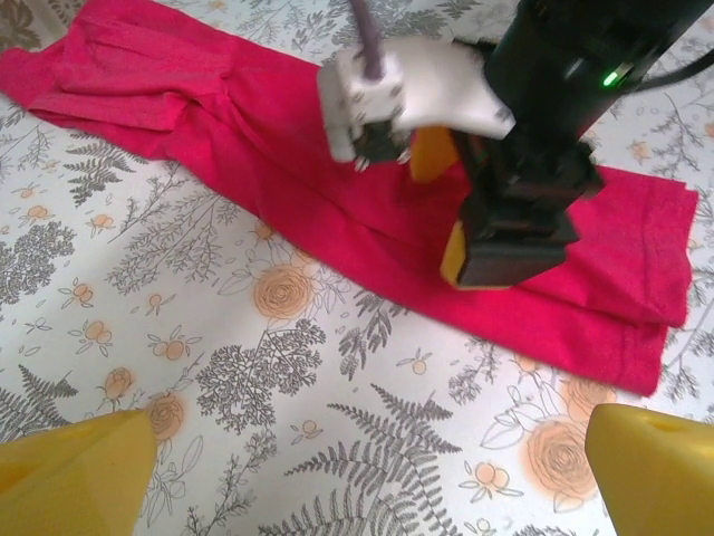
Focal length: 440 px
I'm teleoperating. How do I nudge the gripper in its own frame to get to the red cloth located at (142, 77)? Left: 20.0 centimetres, up: 5.7 centimetres and forward: 35.3 centimetres
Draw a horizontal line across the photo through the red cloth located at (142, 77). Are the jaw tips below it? Yes
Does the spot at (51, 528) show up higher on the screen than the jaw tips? No
